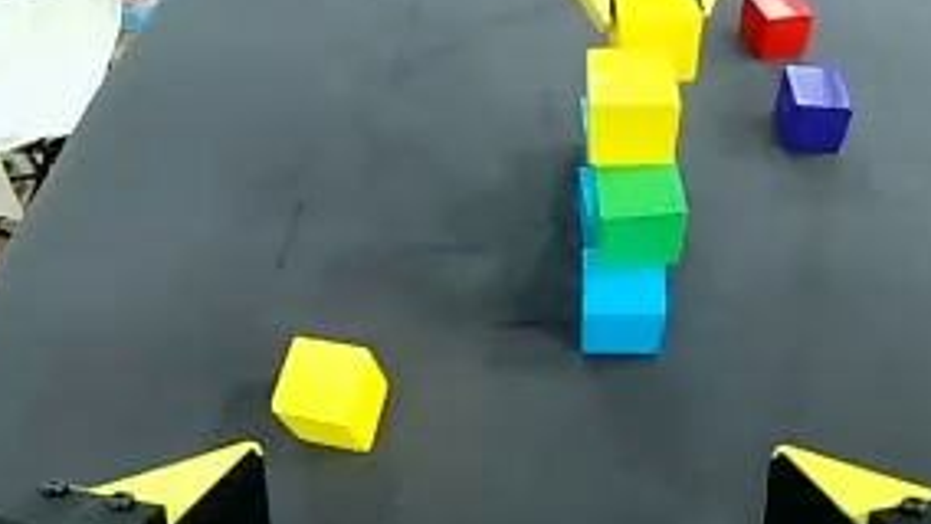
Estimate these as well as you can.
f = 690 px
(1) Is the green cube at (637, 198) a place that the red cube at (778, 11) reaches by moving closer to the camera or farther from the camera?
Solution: closer
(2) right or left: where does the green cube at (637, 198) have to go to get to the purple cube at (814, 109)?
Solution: right
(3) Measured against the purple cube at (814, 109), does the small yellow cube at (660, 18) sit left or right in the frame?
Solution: left
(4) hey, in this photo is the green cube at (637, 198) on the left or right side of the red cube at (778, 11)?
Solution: left
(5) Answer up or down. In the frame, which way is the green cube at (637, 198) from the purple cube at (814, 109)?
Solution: down
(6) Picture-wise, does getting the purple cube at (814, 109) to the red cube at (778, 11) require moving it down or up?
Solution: up
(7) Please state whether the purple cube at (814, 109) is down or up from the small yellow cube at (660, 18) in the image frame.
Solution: down
